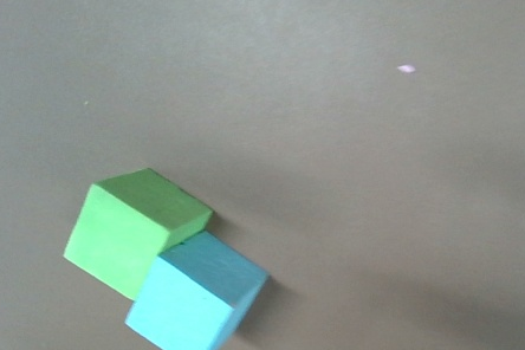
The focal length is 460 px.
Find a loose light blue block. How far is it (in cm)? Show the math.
Pixel: (198, 302)
Edges: (160, 346), (228, 247)
Apparent span = √((228 − 160)² + (346 − 247)²) = 120 px
Real span ≈ 8.1 cm
Distance = focal length × real span / apparent span = 460 × 8.1 / 120 = 31.1 cm
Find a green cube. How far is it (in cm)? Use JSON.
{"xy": [127, 231], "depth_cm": 28.9}
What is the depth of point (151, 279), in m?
0.291
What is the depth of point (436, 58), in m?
0.278
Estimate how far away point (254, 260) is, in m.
0.339
